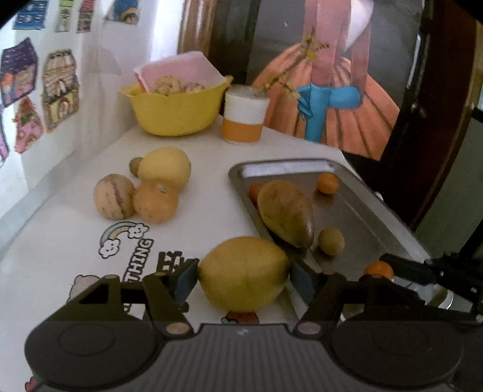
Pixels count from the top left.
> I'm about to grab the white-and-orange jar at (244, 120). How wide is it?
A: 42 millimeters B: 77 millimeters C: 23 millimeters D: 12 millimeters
B
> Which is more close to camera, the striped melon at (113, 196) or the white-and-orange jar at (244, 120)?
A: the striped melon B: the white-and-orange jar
A
